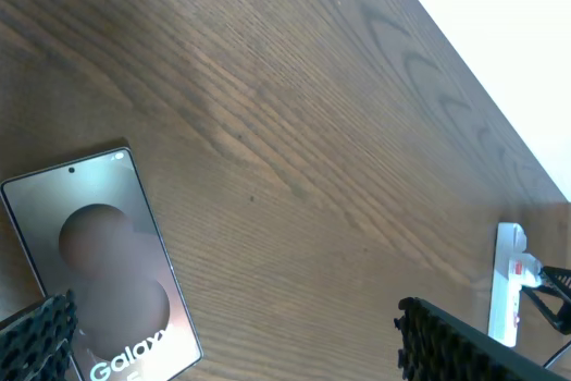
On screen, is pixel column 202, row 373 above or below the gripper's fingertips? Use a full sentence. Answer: In the photo, pixel column 202, row 373 is below the gripper's fingertips.
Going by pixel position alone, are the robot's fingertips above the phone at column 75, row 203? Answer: No.
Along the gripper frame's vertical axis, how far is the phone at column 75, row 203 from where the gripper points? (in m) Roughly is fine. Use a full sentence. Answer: The up/down offset of the phone at column 75, row 203 from the tool axis, in the gripper's own frame, is 0.03 metres down.
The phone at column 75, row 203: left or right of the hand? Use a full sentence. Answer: To bring the tool in line with the phone, nudge it left.
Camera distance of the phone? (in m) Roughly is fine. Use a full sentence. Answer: The estimated depth of the phone from the camera is 0.21 metres.
